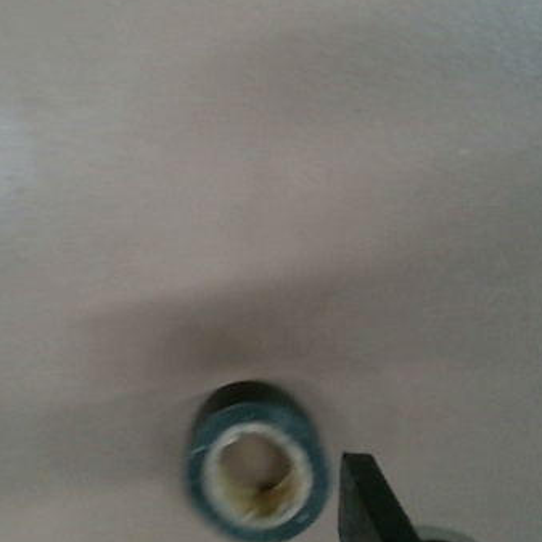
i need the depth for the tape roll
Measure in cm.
22.4 cm

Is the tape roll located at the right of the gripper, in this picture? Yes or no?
yes

